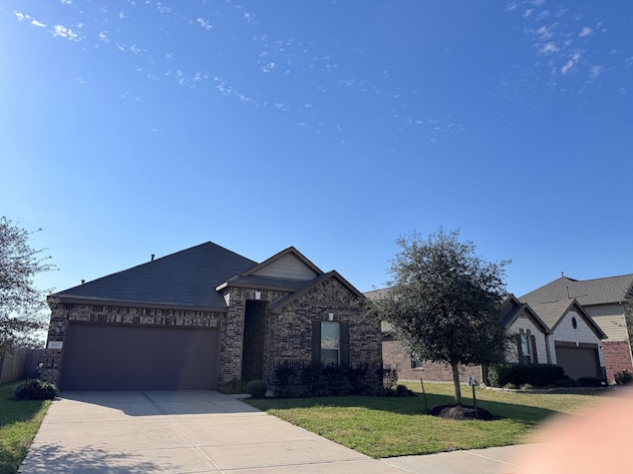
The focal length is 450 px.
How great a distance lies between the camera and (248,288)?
17.6 m

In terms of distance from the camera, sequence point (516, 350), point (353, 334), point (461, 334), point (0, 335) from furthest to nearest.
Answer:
point (516, 350), point (353, 334), point (461, 334), point (0, 335)

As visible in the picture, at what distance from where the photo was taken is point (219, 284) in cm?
1922

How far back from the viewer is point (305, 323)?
17531 millimetres

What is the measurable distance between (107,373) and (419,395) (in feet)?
38.1

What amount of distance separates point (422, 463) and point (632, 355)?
31.5m

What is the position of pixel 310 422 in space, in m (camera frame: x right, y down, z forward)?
(-0.14, 4.29, 10.27)

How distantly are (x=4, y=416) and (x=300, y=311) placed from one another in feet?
32.6

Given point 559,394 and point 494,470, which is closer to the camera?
point 494,470

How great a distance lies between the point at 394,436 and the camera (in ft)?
29.6

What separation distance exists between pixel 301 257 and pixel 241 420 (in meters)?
9.46

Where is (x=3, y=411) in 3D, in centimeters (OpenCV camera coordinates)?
(-757, 423, 1075)

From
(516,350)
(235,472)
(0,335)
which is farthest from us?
(516,350)

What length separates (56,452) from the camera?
713 cm

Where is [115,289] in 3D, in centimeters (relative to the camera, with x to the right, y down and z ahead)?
(-742, 194, 1644)

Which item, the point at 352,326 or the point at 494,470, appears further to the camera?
the point at 352,326

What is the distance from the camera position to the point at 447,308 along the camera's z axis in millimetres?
12201

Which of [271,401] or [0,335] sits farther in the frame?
[271,401]

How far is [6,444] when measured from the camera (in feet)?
24.1

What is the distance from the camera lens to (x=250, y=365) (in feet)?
61.2

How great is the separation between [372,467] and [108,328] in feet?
39.9

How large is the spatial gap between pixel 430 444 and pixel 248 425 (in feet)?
13.1

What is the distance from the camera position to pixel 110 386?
50.8 ft
